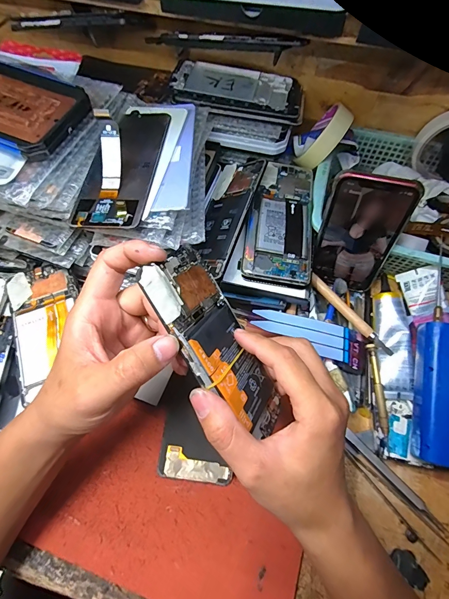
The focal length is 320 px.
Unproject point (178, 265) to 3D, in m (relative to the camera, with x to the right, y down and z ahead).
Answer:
(-0.033, -0.025, 0.236)

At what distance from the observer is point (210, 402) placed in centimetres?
21.0

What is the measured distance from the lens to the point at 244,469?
8.04 inches

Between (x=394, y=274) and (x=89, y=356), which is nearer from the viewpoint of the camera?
(x=89, y=356)

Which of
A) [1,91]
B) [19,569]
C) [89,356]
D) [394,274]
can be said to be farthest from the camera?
[394,274]

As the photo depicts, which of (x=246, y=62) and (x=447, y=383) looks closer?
(x=447, y=383)

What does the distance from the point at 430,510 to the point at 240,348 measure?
245 millimetres

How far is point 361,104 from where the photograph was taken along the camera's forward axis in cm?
40.9

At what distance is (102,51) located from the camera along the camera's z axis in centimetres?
43.8

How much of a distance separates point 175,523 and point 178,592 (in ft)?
0.158

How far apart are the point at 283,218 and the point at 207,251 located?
0.095m

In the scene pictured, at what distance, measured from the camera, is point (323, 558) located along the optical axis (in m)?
0.213

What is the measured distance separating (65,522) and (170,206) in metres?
0.303

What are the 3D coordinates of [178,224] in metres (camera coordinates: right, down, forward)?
(-0.046, -0.075, 0.325)

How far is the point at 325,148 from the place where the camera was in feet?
1.287

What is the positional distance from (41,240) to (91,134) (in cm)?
12.5

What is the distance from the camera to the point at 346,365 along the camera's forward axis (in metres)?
0.348

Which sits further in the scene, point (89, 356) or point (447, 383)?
point (447, 383)

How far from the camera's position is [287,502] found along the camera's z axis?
0.680 feet

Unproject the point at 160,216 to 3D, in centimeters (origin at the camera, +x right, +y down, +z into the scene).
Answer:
(-6.0, -7.8, 30.4)

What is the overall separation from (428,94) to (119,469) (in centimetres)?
53.3

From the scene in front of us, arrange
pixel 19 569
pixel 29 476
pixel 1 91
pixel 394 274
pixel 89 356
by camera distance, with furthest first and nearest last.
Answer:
pixel 394 274
pixel 1 91
pixel 19 569
pixel 29 476
pixel 89 356

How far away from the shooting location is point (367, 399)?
0.345 metres
